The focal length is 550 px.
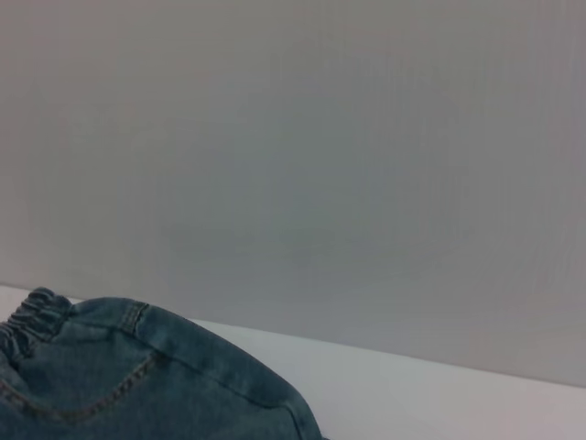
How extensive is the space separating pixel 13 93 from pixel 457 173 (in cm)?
36.2

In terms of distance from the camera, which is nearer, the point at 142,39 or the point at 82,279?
the point at 142,39

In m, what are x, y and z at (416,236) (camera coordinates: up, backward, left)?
(-0.011, -0.401, -0.084)

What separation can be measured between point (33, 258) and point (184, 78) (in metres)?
0.260

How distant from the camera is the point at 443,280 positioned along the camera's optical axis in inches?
16.07

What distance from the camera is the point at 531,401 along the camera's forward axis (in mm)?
389

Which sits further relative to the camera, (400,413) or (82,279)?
(82,279)

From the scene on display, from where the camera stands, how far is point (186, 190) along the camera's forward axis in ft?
1.477

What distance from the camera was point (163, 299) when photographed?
0.510 metres

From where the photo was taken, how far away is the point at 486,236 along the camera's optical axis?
0.384m

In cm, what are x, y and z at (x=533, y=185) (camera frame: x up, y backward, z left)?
(2.3, -36.0, -15.1)

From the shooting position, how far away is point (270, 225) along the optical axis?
43.8 centimetres

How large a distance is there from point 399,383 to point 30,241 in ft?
1.200

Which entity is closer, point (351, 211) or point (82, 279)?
point (351, 211)

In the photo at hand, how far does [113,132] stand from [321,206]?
180 millimetres

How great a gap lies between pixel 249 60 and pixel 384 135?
0.107 metres

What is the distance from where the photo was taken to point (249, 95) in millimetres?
398

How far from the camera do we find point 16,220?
1.729 feet

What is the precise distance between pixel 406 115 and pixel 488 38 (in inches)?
2.59

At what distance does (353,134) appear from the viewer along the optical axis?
1.261ft

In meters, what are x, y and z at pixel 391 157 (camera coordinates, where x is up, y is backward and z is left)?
(0.044, -0.382, -0.064)
